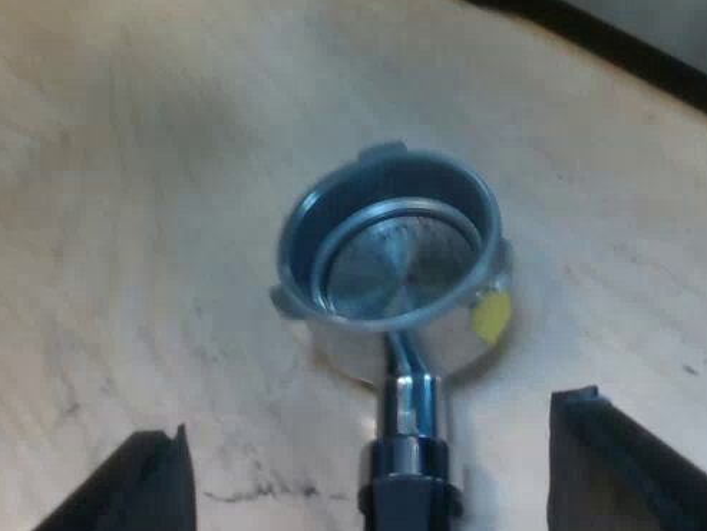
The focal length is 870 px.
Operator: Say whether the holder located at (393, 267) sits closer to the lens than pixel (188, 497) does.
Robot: No.
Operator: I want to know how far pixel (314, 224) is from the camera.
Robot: 24.0 cm.
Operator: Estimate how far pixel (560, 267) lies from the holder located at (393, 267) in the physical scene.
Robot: 5.1 cm.
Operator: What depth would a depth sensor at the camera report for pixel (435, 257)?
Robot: 24.1 cm.
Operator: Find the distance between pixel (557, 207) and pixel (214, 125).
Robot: 12.5 cm.
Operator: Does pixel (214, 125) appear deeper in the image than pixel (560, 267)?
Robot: Yes.
